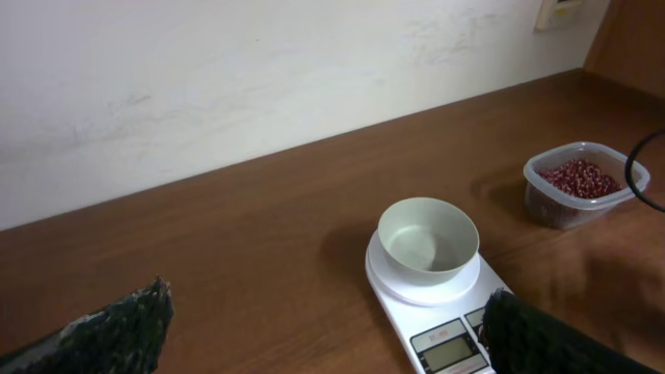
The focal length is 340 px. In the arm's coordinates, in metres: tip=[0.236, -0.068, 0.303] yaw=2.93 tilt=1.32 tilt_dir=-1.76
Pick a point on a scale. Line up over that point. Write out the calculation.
Scale: at (434, 313)
Spot straight below the gripper: below the picture
Error right in the picture: about 0.099 m
Error up in the picture: about 0.156 m
Picture right, in the arm's axes = (cos(yaw), sin(yaw)) = (cos(2.93), sin(2.93)) = (-0.978, 0.210)
Picture up, in the arm's axes = (-sin(yaw), cos(yaw)) = (-0.210, -0.978)
Move = error right * picture right + error up * picture up = 0.099 * (-0.978, 0.210) + 0.156 * (-0.210, -0.978) = (-0.130, -0.132) m
Goal = tip + move = (0.236, -0.068) + (-0.130, -0.132) = (0.106, -0.200) m
Length of the move = sqrt((-0.130)^2 + (-0.132)^2) = 0.185 m
Lined up already (within 0.02 m)? 0.185 >= 0.02, so no
